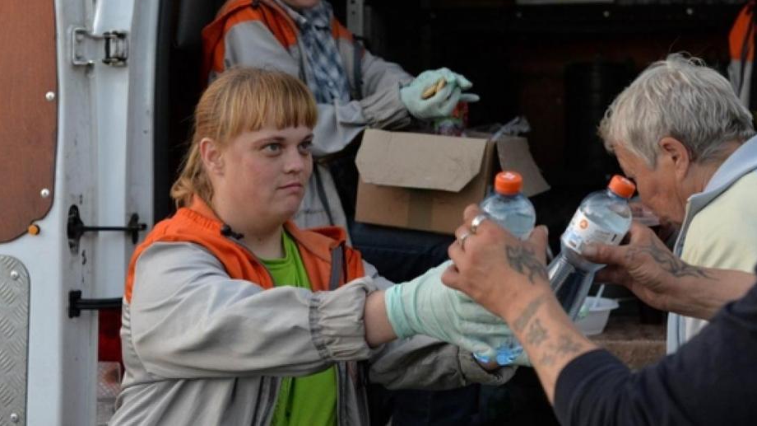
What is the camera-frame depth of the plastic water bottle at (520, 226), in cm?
200.6
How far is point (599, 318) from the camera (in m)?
3.609
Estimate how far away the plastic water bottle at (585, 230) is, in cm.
210.5
